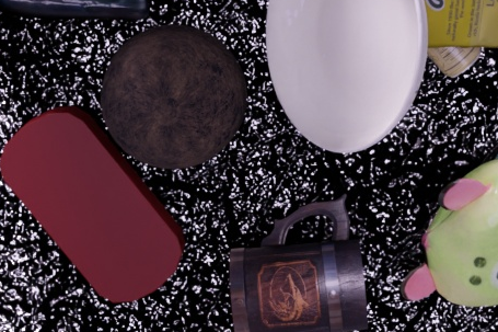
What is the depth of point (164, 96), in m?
0.79
